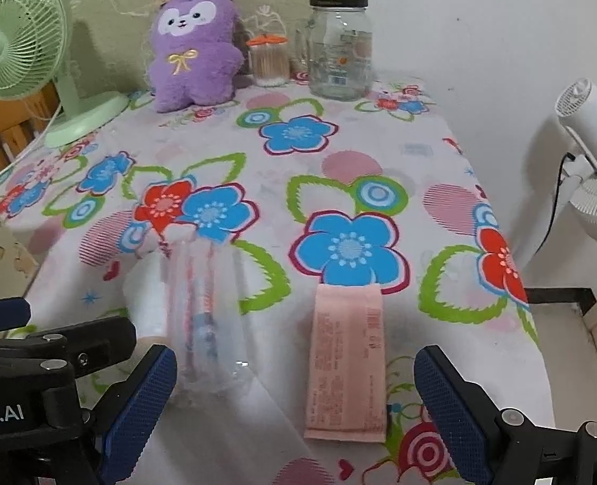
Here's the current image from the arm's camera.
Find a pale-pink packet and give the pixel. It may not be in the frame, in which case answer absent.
(346, 364)
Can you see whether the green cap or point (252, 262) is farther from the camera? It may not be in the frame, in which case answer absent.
absent
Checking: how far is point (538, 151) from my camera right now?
54.0 centimeters.
